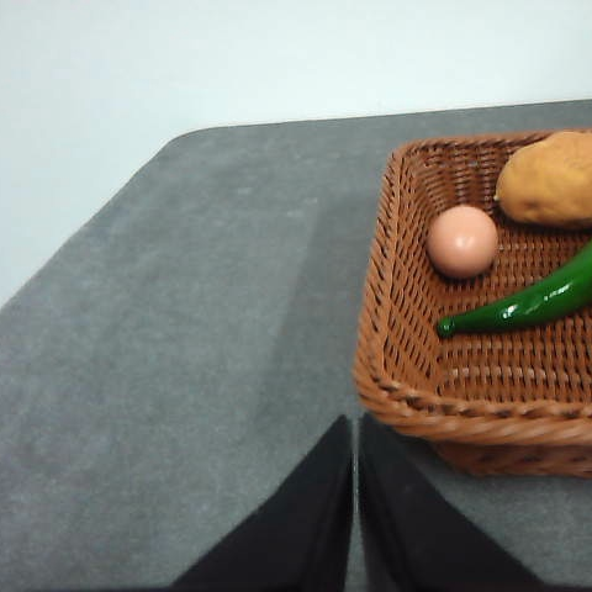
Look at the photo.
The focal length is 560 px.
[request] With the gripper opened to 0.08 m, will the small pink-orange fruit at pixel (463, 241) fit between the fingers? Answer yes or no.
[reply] Yes
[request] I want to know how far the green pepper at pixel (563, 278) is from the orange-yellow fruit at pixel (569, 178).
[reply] The distance is about 0.085 m.
